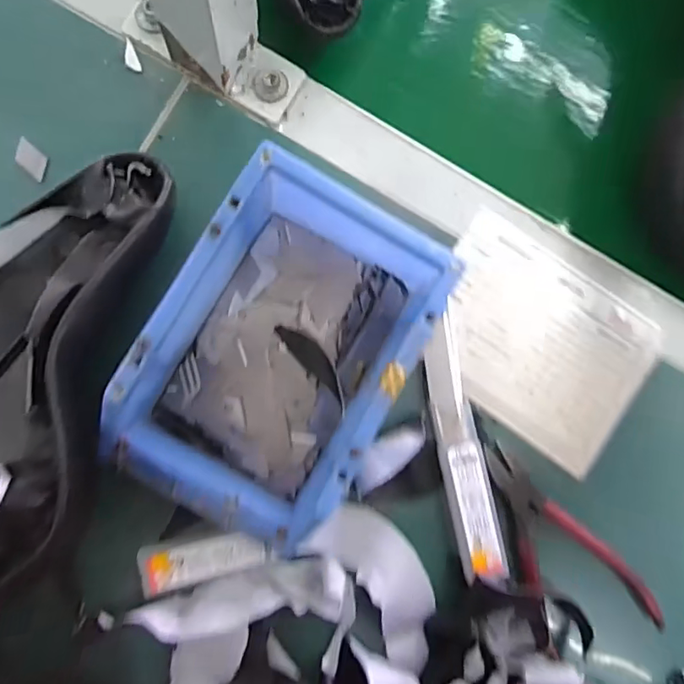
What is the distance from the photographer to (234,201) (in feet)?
0.835

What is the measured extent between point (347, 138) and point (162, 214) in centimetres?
12.6

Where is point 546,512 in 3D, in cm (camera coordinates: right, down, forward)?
(12.5, 10.4, 33.0)

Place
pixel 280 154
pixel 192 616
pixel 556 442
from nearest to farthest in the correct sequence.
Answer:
pixel 280 154, pixel 192 616, pixel 556 442

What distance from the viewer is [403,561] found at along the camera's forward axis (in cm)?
32.1

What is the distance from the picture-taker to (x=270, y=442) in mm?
314

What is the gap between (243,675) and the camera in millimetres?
308

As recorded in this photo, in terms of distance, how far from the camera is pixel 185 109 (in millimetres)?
326

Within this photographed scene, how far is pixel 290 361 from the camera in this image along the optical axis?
0.319 metres

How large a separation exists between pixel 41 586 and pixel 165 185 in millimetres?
228

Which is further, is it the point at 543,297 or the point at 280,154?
the point at 543,297

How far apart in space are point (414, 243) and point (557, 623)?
27.0 centimetres

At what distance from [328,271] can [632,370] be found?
207mm

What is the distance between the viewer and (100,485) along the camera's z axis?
0.281 meters

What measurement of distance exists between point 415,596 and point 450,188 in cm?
25.2

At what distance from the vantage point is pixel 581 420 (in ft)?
1.139

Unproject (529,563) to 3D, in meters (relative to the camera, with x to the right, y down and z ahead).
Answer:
(0.113, 0.134, 0.327)

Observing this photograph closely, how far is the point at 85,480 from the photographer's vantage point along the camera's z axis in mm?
271

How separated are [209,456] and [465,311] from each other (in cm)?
17.8

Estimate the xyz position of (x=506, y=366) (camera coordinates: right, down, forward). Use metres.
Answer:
(0.103, 0.016, 0.340)

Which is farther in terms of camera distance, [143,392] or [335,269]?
[335,269]

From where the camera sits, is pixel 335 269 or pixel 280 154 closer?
pixel 280 154

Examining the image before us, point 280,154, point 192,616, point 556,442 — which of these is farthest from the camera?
point 556,442
